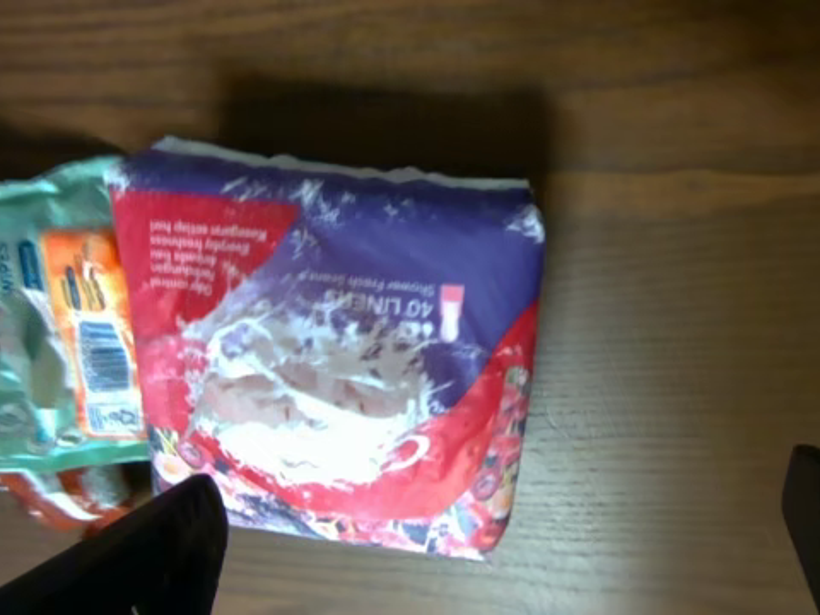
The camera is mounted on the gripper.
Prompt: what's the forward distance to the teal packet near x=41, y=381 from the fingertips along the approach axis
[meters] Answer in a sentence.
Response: The fingertips would draw even with the teal packet near x=41, y=381 after a forward move of 0.101m.

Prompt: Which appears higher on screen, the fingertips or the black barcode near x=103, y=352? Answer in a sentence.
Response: The black barcode near x=103, y=352 is higher in the photo.

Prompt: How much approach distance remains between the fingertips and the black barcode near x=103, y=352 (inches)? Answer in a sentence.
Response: For the fingertips to be even with the black barcode near x=103, y=352, the arm must advance 3.5in.

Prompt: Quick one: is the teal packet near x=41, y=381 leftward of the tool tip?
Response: Yes

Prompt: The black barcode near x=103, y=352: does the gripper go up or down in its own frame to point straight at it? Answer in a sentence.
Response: For pointing at the black barcode near x=103, y=352, the required vertical shift in gripper coordinates is down.

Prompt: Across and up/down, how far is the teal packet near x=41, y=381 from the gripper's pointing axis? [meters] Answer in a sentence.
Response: In the end effector's frame, pointing the fingers straight at the teal packet near x=41, y=381 calls for a shift of 0.166m left and 0.040m down.

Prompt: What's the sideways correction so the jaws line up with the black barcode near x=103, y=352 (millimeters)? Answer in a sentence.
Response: The lateral shift required before the jaws line up with the black barcode near x=103, y=352 is 130mm left.

